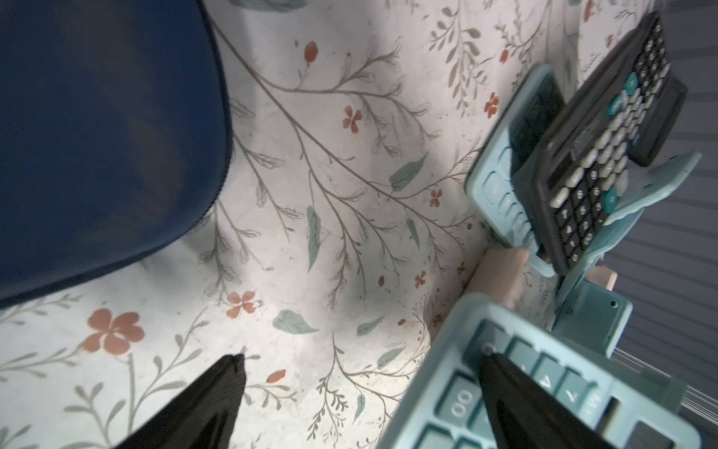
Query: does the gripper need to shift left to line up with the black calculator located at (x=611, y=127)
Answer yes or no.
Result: No
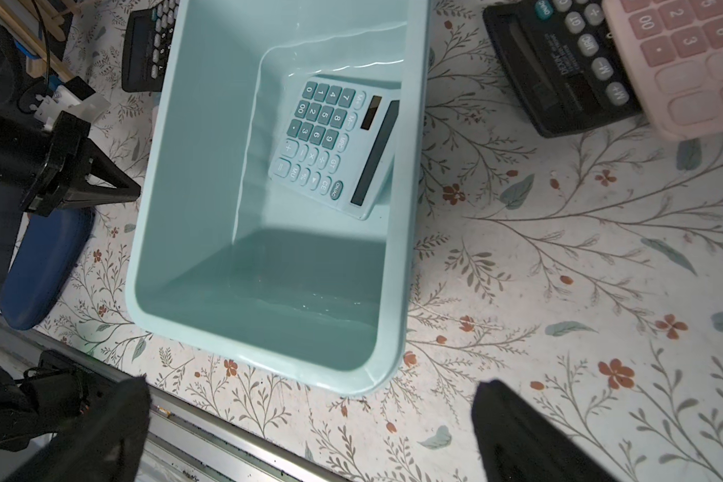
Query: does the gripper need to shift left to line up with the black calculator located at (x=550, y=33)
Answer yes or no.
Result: No
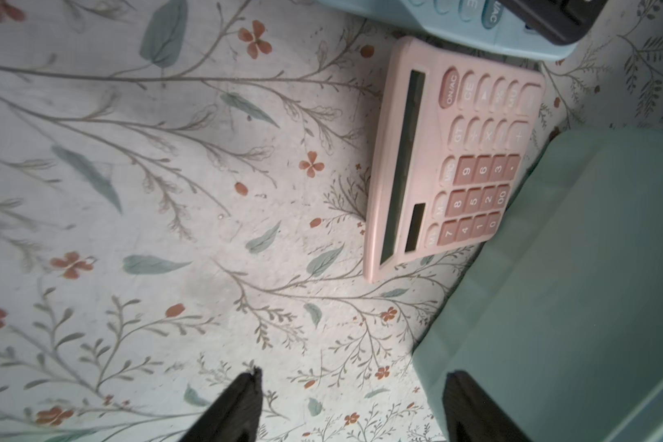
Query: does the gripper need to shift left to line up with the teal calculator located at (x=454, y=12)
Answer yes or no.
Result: No
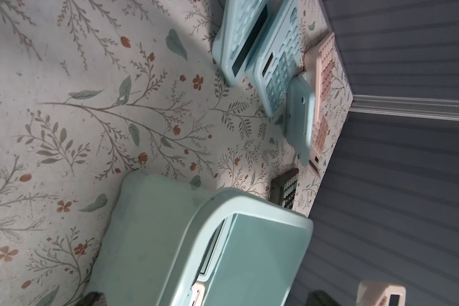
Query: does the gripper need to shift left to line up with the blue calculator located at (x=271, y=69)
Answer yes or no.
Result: No
